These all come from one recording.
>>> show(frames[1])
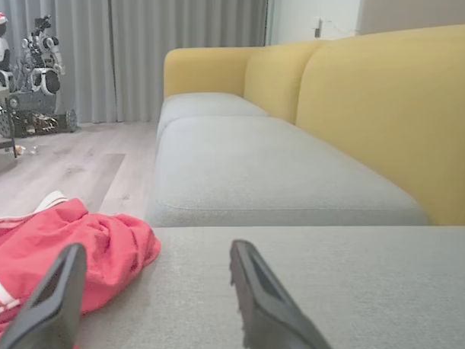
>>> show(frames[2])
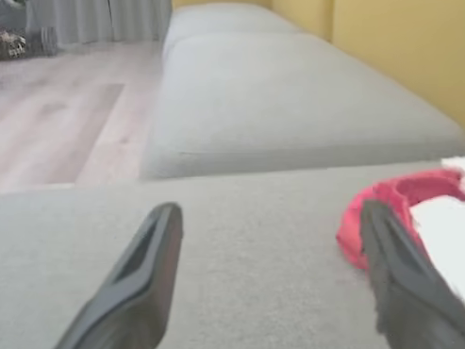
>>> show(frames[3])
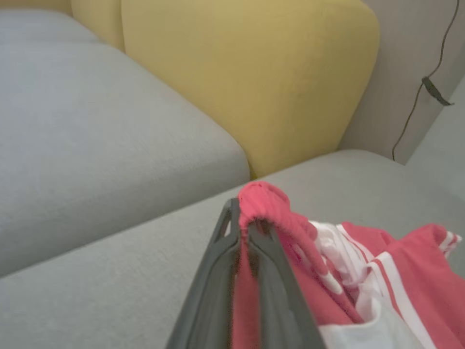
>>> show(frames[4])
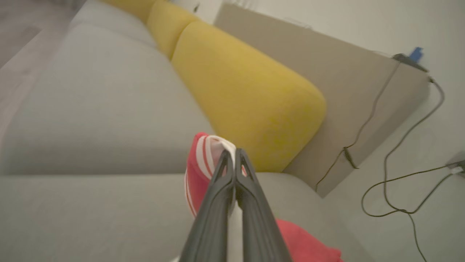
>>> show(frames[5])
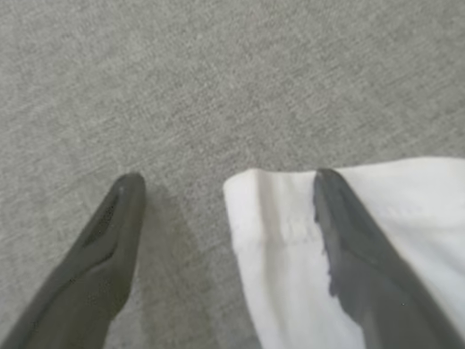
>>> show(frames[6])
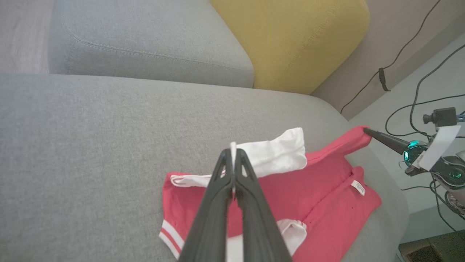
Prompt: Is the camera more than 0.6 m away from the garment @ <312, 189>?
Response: No.

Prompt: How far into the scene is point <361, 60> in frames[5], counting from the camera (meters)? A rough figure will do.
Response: 0.1 m.

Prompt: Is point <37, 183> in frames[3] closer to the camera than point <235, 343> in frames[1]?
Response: No.

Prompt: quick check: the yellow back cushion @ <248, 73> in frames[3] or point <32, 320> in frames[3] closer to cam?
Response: Point <32, 320> in frames[3].

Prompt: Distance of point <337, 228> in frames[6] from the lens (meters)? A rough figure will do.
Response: 0.3 m.

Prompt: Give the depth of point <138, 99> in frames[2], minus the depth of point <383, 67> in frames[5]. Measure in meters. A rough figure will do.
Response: 2.1 m.

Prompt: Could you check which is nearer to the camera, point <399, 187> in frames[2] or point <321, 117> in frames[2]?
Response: Point <399, 187> in frames[2].

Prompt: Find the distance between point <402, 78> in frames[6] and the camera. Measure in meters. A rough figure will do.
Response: 0.7 m.

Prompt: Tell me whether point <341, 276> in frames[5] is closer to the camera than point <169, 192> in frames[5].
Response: Yes.

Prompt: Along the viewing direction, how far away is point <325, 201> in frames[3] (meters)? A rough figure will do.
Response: 0.4 m.

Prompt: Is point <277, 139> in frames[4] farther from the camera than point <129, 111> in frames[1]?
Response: No.

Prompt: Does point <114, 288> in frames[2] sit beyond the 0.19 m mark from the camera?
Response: No.

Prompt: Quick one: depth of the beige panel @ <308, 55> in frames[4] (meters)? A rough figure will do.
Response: 0.8 m.

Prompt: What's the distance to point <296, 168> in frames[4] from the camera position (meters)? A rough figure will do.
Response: 0.8 m.

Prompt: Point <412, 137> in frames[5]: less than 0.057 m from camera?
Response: No.

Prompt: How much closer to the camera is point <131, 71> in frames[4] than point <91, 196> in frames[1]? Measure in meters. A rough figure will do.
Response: 0.9 m.

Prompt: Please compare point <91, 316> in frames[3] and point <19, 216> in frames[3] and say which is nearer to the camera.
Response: Point <91, 316> in frames[3].

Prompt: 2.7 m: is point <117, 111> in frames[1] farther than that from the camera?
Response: Yes.

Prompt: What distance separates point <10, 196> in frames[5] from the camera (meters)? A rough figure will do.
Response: 0.1 m.

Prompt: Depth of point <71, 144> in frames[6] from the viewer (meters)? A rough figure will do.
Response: 0.2 m.

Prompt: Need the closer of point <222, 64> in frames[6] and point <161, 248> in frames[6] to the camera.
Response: Point <161, 248> in frames[6].

